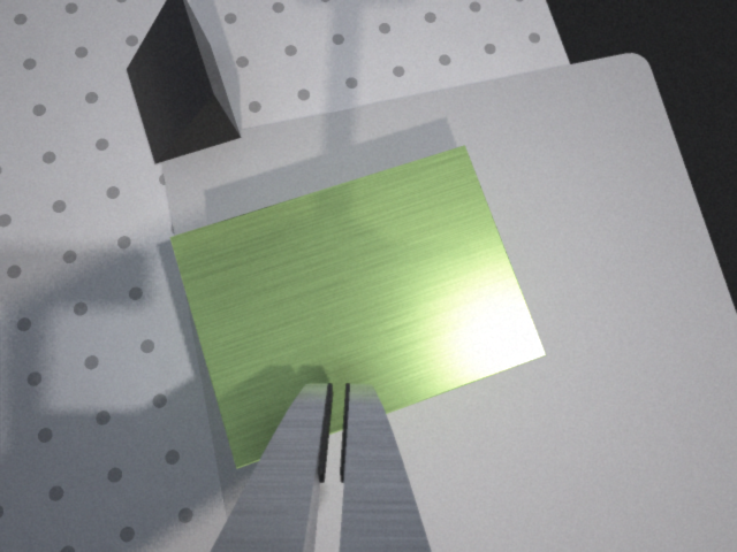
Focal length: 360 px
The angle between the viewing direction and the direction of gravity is 7°.
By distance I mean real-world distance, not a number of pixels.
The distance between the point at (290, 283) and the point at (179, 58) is 139 mm.
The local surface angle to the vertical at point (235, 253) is 90°.
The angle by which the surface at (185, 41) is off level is 39°.
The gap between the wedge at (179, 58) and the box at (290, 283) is 64 mm.
